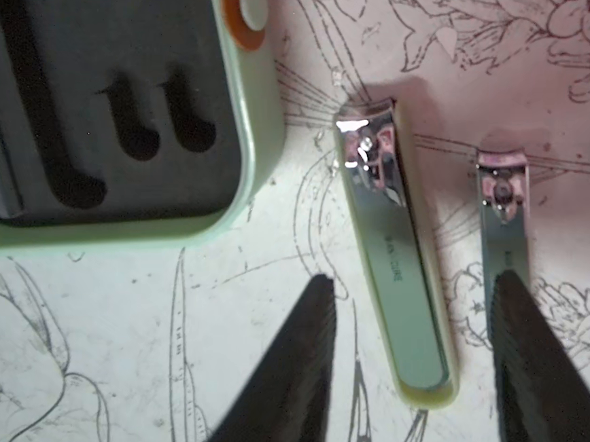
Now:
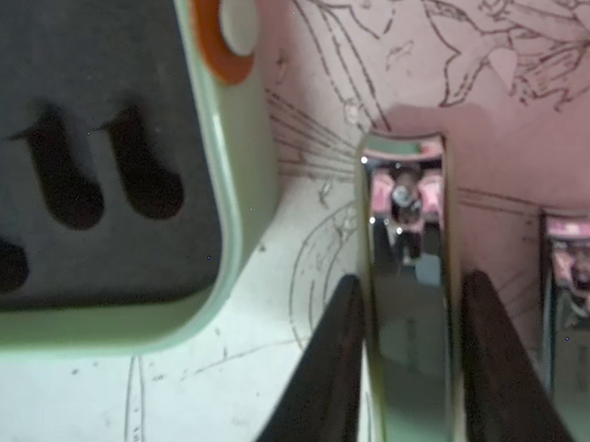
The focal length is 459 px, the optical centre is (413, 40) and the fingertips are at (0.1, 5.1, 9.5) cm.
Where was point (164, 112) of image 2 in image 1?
[201, 75]
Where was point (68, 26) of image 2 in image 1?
[136, 14]
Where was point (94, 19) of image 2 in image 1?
[154, 8]
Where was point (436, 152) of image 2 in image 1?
[389, 111]
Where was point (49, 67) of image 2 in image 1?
[121, 43]
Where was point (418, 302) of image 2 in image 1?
[391, 224]
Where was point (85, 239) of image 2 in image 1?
[145, 167]
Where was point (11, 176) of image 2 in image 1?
[94, 122]
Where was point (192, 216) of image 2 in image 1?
[221, 149]
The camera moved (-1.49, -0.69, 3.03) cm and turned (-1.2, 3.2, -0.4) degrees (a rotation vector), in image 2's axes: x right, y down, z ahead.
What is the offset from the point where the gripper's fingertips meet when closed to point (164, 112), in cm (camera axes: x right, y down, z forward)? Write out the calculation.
Same point in image 1: (201, 75)
Lens distortion: small
With the camera's turn undone = (201, 75) rotated by (1.2, -3.2, 0.4) degrees = (169, 65)
Disparity in y = 65 - 112 = -47 px
Pixels from centre = 65 - 40 = 25 px
Depth = (focal length × move down - pixels from centre × move ahead) / disparity = (459 × (-0.69) - 25 × 3.03) / (-47) = (-316.71 - 75.75) / (-47) = -392.46 / (-47) = 8.4 cm
Right of the camera = (x - centre x) × depth / focal length = (164 - 413) × 8.4 / 459 = -4.6 cm
Down from the camera = (y - centre y) × depth / focal length = (112 - 40) × 8.4 / 459 = 1.3 cm
From the fingertips = (right, down, depth) - fingertips = (-4.6, 1.3, 8.4) - (0.1, 5.1, 9.5) = (-4.7, -3.8, -1.1) cm
Between the fingers? no
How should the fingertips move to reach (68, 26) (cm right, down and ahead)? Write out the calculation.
Same point in image 1: (136, 14)
Lens distortion: small
With the camera's turn undone = (136, 14) rotated by (1.2, -3.2, 0.4) degrees = (100, 1)
Disparity in x = 100 - 68 = 32 px
Pixels from centre = 100 - 413 = -313 px
Depth = (focal length × move right - pixels from centre × move ahead) / disparity = (459 × (-1.49) - (-313) × 3.03) / 32 = (-683.91 - (-948.39)) / 32 = 264.48 / 32 = 8.3 cm
Right of the camera = (x - centre x) × depth / focal length = (68 - 413) × 8.3 / 459 = -6.2 cm
Down from the camera = (y - centre y) × depth / focal length = (26 - 40) × 8.3 / 459 = -0.3 cm
From the fingertips = (right, down, depth) - fingertips = (-6.2, -0.3, 8.3) - (0.1, 5.1, 9.5) = (-6.3, -5.4, -1.2) cm
Between the fingers? no
